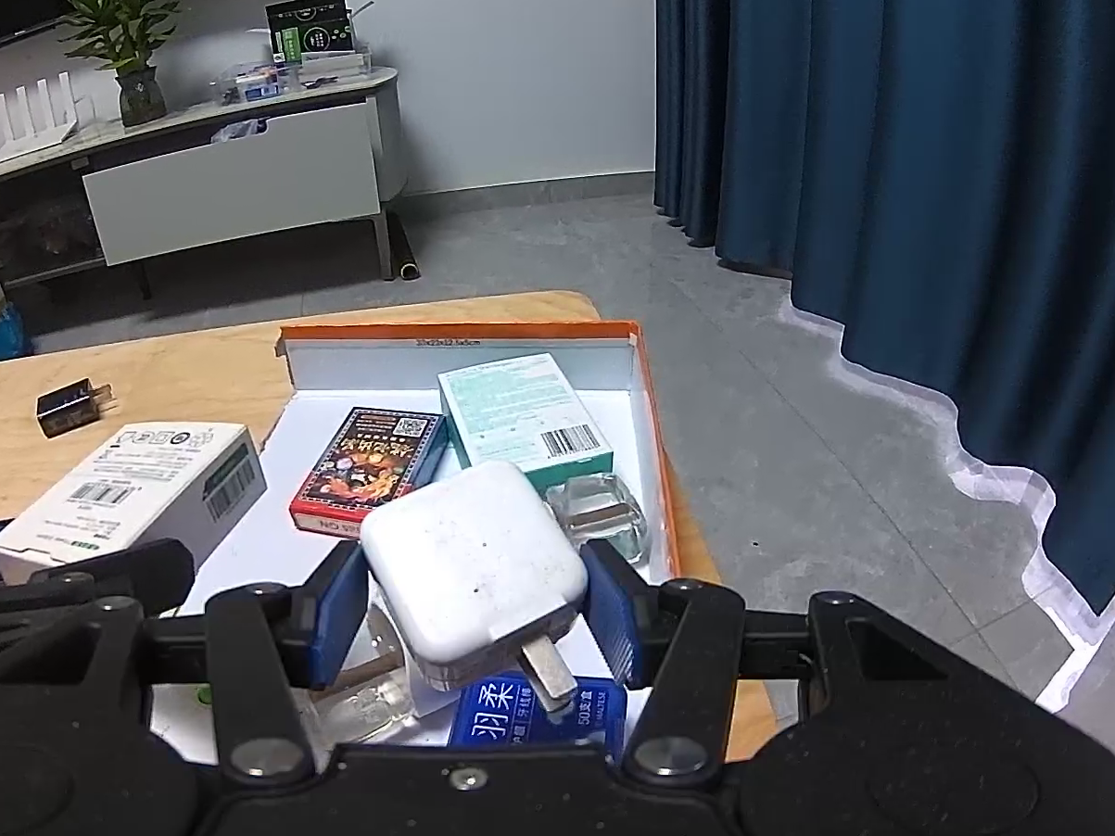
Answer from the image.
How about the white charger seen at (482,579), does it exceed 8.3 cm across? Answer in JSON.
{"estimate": false}
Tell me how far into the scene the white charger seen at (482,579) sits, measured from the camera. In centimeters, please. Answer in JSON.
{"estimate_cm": 12.6}
